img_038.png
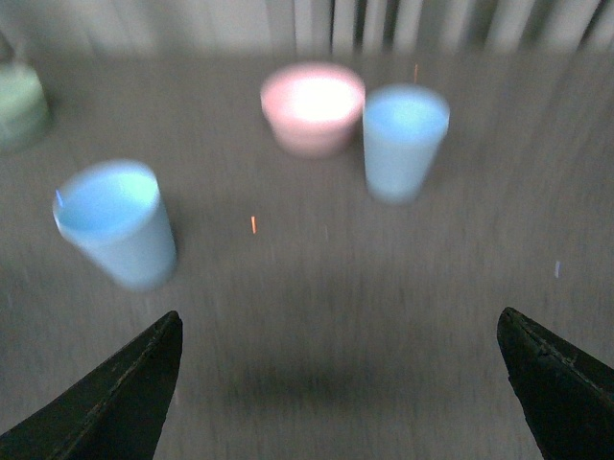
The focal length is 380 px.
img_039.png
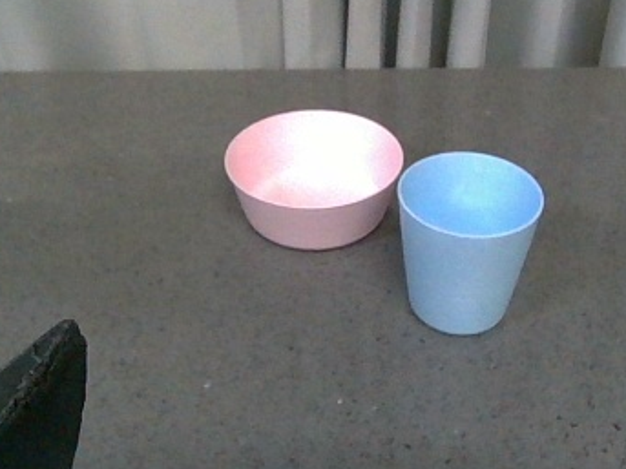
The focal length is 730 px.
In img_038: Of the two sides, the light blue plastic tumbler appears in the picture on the right.
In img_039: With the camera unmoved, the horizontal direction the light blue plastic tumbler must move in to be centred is left.
